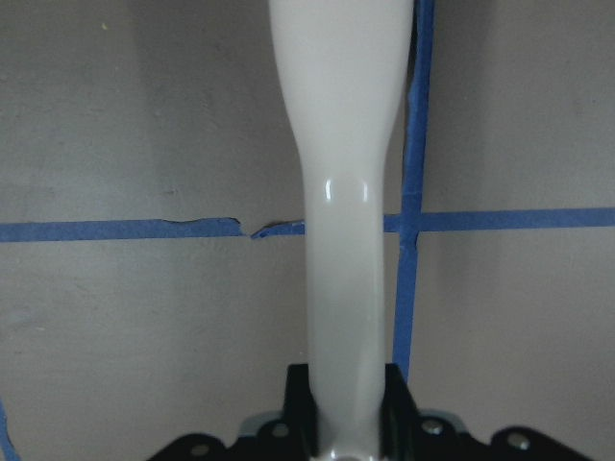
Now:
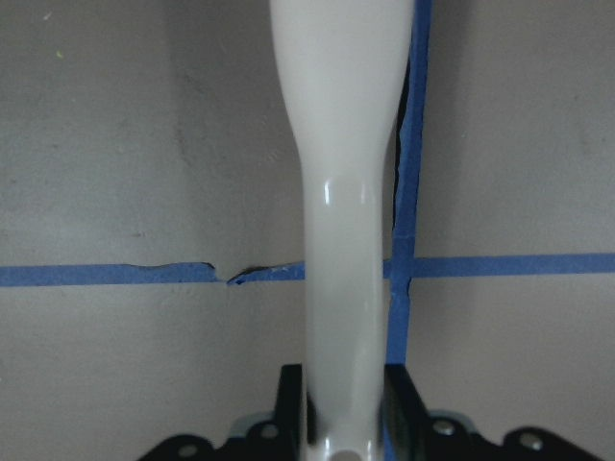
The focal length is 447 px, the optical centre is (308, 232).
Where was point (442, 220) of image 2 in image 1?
[447, 177]
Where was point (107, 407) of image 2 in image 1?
[140, 355]
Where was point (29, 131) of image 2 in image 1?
[76, 96]
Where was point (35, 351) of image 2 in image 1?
[76, 302]
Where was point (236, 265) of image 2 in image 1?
[260, 220]
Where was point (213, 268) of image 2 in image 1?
[239, 223]
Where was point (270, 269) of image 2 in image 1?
[290, 223]
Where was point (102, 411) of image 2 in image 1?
[136, 359]
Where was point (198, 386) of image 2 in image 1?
[224, 335]
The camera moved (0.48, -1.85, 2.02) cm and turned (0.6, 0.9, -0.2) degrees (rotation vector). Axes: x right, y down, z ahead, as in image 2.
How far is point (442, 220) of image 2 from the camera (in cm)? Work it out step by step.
Same point in image 1: (447, 177)
Lens distortion: small
Corrected for the turn = (447, 177) rotated by (-0.6, -0.9, 0.2) degrees = (439, 182)
Disparity in y = 182 - 220 = -38 px
Pixels from centre = 182 - 232 = -50 px
Depth = (focal length · move down - pixels from centre · move ahead) / disparity = (447 · (-1.85) - (-50) · 2.02) / (-38) = (-826.95 - (-101)) / (-38) = -725.95 / (-38) = 19.1 cm
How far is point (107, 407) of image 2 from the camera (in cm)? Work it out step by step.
Same point in image 1: (140, 355)
Lens distortion: small
Corrected for the turn = (140, 355) rotated by (-0.6, -0.9, 0.2) degrees = (131, 360)
Disparity in y = 360 - 407 = -47 px
Pixels from centre = 360 - 232 = 128 px
Depth = (focal length · move down - pixels from centre · move ahead) / disparity = (447 · (-1.85) - 128 · 2.02) / (-47) = (-826.95 - 258.56) / (-47) = -1085.51 / (-47) = 23.1 cm
